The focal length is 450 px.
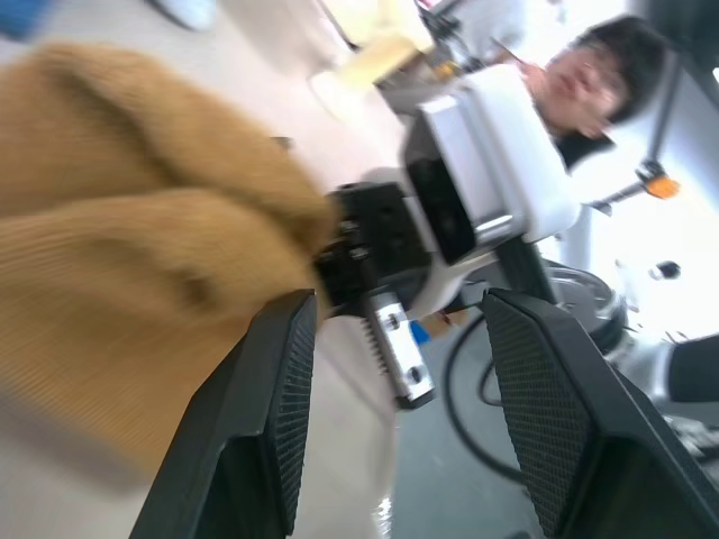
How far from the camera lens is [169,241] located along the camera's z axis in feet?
0.260

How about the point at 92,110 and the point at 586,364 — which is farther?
the point at 92,110

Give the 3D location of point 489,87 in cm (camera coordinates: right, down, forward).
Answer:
(3.2, -4.6, 10.8)

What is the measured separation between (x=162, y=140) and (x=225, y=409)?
2.24 inches

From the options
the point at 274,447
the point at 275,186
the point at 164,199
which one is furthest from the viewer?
the point at 275,186

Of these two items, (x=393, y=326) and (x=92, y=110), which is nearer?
(x=92, y=110)

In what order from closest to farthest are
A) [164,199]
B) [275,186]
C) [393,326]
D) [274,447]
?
1. [274,447]
2. [164,199]
3. [275,186]
4. [393,326]

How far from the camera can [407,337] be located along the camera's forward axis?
0.499ft

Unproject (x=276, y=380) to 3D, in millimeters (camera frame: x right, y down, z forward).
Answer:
(-12, 16, 67)

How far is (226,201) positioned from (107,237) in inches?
0.93

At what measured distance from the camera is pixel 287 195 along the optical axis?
0.354ft

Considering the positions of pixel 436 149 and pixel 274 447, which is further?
pixel 436 149

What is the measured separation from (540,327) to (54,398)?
0.099 m

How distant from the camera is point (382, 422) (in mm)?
240

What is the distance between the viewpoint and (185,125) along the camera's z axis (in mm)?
90

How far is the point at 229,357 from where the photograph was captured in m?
0.072

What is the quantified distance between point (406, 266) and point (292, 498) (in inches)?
3.41

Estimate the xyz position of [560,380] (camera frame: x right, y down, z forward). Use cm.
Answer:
(3.1, 1.6, 6.7)

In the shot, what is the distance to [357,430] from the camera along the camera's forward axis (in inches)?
8.63

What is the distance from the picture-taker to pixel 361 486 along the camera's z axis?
201mm

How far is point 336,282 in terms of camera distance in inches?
5.97

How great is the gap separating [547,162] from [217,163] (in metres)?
0.076

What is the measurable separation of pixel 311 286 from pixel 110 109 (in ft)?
0.196
